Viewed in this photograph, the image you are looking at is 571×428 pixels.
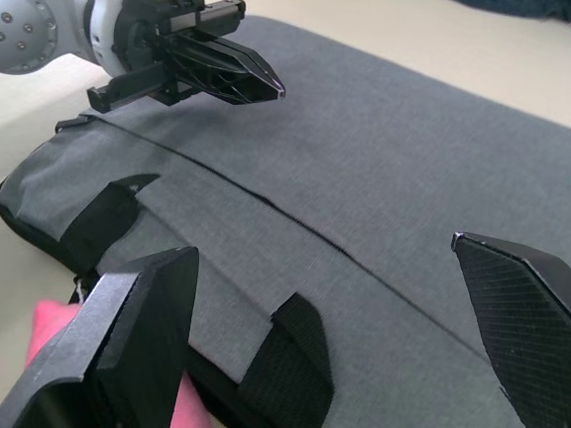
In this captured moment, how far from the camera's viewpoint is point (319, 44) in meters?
0.35

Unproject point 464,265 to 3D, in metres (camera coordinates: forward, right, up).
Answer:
(0.099, 0.046, -0.013)

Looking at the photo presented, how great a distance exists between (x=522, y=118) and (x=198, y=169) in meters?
0.25

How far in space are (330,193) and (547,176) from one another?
15.3 cm

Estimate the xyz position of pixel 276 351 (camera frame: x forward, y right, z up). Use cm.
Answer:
(17.6, -0.4, -6.3)

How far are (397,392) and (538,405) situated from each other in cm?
10.8

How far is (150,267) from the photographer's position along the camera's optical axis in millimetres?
77

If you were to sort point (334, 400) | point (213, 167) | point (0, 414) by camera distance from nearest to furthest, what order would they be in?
1. point (0, 414)
2. point (334, 400)
3. point (213, 167)

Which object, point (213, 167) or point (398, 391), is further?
point (213, 167)

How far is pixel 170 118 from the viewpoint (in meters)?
0.28

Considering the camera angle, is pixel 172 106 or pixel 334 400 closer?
pixel 334 400

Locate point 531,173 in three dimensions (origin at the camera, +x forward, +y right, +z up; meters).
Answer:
(0.259, 0.167, 0.027)

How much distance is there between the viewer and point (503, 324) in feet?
0.26

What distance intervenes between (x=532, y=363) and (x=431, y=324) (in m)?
0.12

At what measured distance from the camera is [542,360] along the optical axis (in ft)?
0.22

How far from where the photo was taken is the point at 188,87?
26.2 cm

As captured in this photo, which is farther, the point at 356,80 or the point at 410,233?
the point at 356,80

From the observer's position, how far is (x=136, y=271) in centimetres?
7.6

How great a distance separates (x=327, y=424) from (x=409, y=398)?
38 millimetres

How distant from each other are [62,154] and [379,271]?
0.729ft

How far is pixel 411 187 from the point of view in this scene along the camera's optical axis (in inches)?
9.60

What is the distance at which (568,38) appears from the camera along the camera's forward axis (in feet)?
1.43

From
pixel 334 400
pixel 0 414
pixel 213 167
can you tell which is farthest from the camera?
pixel 213 167
